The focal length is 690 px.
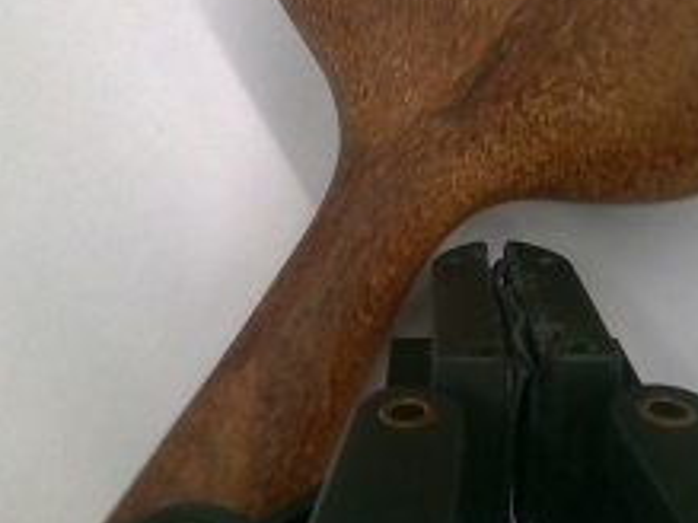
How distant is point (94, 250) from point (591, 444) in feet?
0.301

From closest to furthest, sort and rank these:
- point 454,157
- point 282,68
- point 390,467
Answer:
point 390,467
point 454,157
point 282,68

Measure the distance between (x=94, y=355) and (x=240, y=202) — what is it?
0.123ft

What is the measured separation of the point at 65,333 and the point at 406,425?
0.082 m

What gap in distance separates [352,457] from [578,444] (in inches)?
1.03

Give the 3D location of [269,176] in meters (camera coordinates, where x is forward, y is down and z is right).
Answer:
(0.124, -0.015, -0.013)

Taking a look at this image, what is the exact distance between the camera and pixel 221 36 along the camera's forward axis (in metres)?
0.123

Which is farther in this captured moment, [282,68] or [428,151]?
[282,68]

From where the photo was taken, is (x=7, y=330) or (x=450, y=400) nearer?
(x=450, y=400)

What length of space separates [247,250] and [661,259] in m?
0.073

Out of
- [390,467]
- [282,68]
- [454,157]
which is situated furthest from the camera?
[282,68]

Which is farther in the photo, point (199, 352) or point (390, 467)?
point (199, 352)

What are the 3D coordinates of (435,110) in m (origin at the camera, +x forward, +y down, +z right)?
(0.086, -0.019, 0.011)

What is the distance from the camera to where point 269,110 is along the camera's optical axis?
4.84 inches

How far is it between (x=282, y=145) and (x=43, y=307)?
51mm

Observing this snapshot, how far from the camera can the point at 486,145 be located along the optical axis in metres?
0.085

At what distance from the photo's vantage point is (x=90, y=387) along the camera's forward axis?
128 mm

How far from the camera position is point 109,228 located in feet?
0.416

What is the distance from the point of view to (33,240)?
128 millimetres

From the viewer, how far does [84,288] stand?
0.128m

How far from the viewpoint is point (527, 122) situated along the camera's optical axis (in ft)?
0.274

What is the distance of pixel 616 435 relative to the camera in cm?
6.5

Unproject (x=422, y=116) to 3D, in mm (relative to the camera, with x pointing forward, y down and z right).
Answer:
(86, -18, 9)
